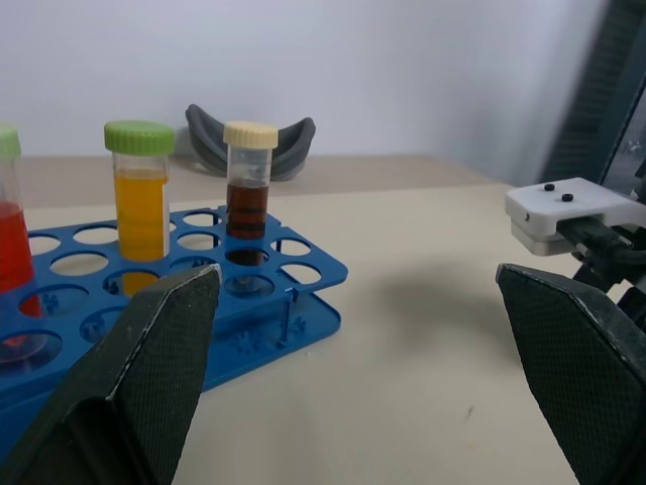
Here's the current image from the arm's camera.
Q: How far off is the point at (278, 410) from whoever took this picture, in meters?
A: 0.200 m
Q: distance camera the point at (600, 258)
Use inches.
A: 8.8 in
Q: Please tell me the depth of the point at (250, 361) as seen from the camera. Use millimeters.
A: 226 mm
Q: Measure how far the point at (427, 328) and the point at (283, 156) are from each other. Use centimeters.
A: 36.6 cm
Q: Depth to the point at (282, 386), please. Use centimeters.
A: 21.6 cm
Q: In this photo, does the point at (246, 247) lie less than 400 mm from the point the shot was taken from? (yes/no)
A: yes
